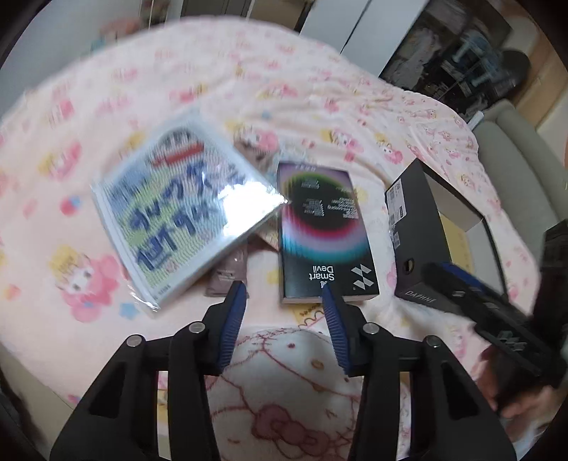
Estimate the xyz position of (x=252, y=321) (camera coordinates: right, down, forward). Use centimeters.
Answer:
(-2.9, 8.6, 19.9)

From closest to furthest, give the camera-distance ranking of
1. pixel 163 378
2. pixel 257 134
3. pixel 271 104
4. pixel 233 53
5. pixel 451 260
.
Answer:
pixel 163 378, pixel 451 260, pixel 257 134, pixel 271 104, pixel 233 53

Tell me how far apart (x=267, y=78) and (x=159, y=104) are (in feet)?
0.97

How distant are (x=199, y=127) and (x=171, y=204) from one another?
0.10 meters

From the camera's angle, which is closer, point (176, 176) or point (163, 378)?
point (163, 378)

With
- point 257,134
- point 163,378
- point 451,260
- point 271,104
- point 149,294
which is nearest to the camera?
point 163,378

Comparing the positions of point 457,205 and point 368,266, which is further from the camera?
point 457,205

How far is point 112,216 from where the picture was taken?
0.592 ft

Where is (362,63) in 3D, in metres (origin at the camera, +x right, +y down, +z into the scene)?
(0.679, -1.433, 1.335)

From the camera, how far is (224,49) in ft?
1.65

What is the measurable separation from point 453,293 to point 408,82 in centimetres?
209.3

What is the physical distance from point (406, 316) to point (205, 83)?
0.57 metres

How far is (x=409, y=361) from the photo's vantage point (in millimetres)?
61

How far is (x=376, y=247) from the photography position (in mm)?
297

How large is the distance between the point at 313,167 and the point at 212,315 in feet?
0.80

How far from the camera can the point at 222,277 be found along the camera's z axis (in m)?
0.21

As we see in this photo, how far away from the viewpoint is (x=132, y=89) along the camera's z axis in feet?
0.94

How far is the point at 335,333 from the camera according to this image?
0.09m

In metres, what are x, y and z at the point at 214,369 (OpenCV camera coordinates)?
(-0.023, 0.047, 0.062)

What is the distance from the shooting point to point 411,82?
4.397 ft

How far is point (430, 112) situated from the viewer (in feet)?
2.61

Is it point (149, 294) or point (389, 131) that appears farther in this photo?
point (389, 131)

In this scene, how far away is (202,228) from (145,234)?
5.9 centimetres
